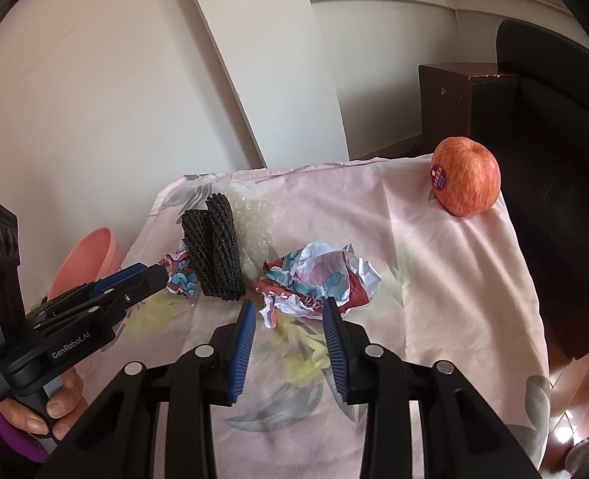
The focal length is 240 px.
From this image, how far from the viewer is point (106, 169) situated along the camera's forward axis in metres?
0.574

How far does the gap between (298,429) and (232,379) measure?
0.358 feet

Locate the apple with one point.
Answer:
(467, 176)

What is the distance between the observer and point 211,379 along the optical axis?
0.067 metres

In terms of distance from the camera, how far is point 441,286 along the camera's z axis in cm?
17.4

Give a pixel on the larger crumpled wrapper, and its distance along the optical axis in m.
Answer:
[319,283], 0.193 m

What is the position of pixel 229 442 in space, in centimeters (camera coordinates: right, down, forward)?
(-4.9, 15.5, 13.2)

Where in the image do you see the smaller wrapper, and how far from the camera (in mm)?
[181,277], 227 mm

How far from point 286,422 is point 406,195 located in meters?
0.247

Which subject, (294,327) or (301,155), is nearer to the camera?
(294,327)

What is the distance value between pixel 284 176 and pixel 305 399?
27.2 cm

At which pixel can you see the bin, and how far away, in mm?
(86, 259), 377 mm

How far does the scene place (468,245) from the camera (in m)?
0.187

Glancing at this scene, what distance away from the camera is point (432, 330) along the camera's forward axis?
0.509 feet

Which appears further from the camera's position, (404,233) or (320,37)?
(320,37)

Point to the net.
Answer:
[214,249]

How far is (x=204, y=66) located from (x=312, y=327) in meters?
0.704

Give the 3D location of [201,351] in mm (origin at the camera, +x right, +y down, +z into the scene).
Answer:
(-33, 40, 75)

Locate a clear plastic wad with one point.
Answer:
(256, 227)

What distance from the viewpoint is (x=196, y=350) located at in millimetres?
76

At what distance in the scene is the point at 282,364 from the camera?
0.171m

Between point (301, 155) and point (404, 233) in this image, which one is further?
point (301, 155)

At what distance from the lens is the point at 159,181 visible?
68.6cm
